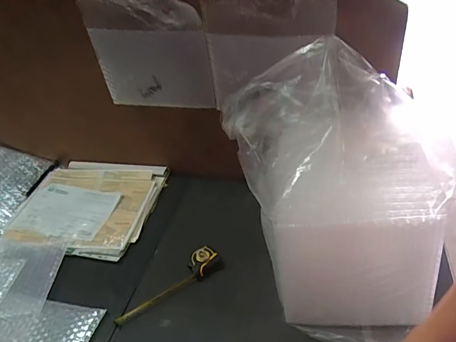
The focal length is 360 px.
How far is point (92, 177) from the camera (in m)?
0.874
